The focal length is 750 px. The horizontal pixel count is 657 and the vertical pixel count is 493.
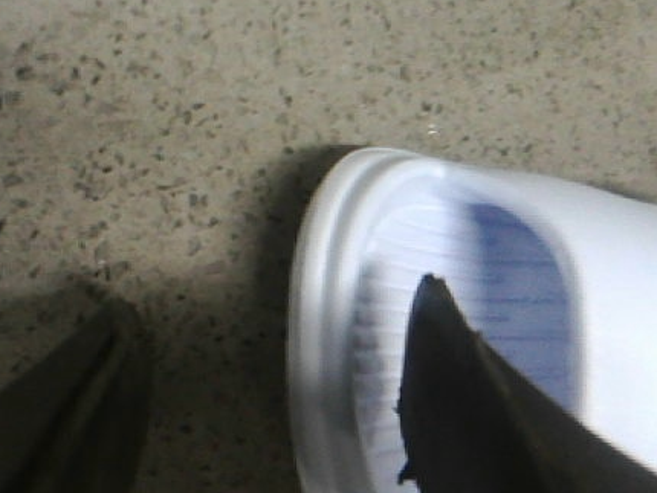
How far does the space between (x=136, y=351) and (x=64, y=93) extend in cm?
4.8

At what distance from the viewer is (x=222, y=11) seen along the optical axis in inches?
5.79

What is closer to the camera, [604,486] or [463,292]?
[604,486]

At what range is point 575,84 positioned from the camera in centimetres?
21.4

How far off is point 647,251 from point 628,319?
0.01m

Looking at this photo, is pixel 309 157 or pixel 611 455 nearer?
pixel 611 455

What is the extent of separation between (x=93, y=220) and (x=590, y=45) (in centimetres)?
15.9

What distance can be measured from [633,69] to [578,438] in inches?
6.98

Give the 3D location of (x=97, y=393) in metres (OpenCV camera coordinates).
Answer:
(-0.028, 0.018, 0.092)

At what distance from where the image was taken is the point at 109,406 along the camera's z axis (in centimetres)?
9.7

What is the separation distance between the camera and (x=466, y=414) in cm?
10.0

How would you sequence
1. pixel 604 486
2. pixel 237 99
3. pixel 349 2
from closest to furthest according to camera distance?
pixel 604 486, pixel 237 99, pixel 349 2

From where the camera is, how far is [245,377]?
14.3 centimetres

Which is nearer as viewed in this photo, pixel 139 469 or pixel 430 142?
pixel 139 469

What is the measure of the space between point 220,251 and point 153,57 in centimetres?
3.9

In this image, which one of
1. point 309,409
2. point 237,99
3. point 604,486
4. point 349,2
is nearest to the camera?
point 604,486

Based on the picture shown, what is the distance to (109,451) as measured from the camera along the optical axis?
0.10 metres

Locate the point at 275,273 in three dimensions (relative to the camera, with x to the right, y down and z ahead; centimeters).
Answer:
(-1.0, 0.5, 14.9)

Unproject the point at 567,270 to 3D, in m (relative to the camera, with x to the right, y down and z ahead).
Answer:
(0.043, 0.004, 0.139)

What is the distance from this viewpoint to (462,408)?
101 millimetres

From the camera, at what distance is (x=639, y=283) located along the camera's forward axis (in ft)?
0.47

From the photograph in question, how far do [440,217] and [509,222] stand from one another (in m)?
0.01

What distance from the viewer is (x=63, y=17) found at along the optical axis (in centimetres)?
12.8
